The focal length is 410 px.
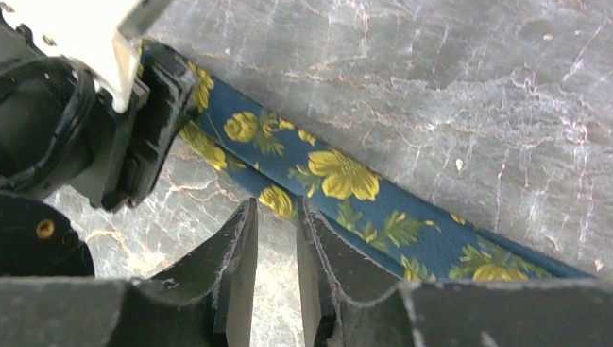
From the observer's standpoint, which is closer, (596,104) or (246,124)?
(596,104)

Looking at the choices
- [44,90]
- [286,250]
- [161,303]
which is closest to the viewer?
[161,303]

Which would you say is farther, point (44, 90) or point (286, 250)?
point (286, 250)

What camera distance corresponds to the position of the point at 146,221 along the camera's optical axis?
29.4 cm

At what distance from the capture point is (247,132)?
25.2 cm

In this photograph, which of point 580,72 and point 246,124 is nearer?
point 580,72

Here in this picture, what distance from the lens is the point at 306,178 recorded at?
0.236 m

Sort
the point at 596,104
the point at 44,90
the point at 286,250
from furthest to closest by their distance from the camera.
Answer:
the point at 286,250, the point at 596,104, the point at 44,90

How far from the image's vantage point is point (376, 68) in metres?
0.238

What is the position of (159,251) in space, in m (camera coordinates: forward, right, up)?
(0.287, -0.105, -0.055)

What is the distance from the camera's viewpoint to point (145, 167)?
0.196 m

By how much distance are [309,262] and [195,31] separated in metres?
0.250

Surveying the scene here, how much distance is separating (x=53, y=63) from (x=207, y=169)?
0.140m

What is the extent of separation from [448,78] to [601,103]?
68 mm

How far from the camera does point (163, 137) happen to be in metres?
0.183

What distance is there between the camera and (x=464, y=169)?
215 millimetres

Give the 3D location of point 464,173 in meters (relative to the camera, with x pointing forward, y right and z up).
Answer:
(0.215, 0.081, 0.000)

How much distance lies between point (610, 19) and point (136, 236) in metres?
0.310

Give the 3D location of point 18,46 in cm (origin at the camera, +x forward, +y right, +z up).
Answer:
(15.0, -11.2, 4.9)

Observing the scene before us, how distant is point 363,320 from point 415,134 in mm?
192

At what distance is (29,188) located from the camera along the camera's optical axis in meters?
0.146

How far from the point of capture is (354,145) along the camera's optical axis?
0.782 ft

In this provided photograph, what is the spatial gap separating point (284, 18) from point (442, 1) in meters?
0.097
